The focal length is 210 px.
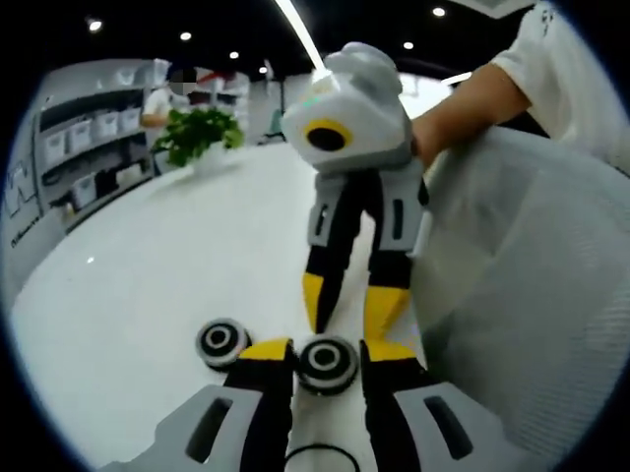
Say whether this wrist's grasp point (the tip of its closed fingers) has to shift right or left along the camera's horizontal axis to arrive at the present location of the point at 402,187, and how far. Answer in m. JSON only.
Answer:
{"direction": "right", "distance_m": 0.048}

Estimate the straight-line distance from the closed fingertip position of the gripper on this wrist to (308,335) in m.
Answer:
0.044

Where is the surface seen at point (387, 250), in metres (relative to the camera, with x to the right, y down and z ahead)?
(0.040, 0.005, 0.122)

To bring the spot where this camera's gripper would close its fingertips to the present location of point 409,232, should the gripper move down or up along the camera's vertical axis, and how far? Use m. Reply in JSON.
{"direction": "up", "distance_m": 0.064}

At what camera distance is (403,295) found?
11.6 cm

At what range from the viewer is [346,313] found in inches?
6.85

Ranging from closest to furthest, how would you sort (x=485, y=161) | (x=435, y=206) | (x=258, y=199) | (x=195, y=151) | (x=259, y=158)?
(x=485, y=161), (x=435, y=206), (x=258, y=199), (x=195, y=151), (x=259, y=158)

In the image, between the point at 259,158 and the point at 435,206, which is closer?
the point at 435,206

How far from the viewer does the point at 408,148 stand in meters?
0.113

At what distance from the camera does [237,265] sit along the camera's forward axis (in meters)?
0.234

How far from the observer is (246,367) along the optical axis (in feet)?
0.243

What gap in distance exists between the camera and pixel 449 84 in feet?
11.123

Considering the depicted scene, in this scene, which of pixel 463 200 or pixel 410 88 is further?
pixel 410 88

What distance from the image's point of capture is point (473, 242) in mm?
160

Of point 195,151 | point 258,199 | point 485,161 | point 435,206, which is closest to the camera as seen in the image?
point 485,161

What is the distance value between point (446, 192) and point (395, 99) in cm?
15.5

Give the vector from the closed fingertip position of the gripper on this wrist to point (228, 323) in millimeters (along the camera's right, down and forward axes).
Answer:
(-75, 4, 25)

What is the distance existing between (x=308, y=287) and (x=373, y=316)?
55mm

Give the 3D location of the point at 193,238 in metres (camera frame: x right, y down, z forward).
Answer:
(-0.206, -0.005, 0.291)

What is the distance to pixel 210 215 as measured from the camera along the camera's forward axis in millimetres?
363

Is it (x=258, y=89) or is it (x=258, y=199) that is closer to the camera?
(x=258, y=199)

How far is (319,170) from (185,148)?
714 mm

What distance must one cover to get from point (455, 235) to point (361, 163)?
13.2cm

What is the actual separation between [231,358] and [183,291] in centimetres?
12.2

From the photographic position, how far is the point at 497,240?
0.134 m

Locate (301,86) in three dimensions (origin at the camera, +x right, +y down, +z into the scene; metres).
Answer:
(-0.483, -3.753, 4.004)
